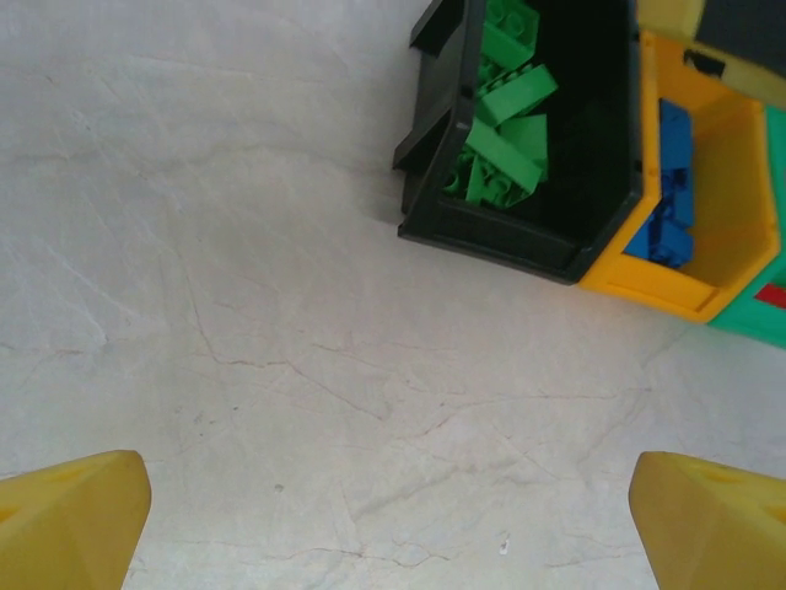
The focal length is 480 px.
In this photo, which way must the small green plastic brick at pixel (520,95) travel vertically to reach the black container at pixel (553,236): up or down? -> down
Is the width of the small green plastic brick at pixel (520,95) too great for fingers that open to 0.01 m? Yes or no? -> yes
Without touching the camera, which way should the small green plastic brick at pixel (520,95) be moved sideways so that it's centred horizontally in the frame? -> left
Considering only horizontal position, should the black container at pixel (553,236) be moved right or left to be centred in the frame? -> left
